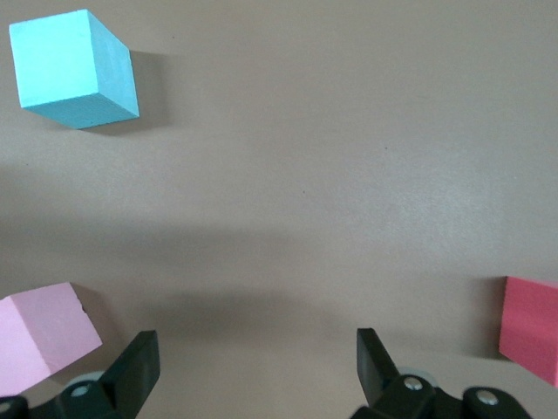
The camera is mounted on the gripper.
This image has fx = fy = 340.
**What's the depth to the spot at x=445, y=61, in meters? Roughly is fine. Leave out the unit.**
0.27

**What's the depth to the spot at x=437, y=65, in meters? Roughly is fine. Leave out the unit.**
0.27

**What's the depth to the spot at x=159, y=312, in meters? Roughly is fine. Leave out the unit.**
0.28

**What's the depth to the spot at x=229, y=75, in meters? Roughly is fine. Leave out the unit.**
0.28

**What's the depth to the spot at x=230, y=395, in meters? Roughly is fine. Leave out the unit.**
0.28

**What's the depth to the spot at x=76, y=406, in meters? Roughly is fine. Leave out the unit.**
0.10

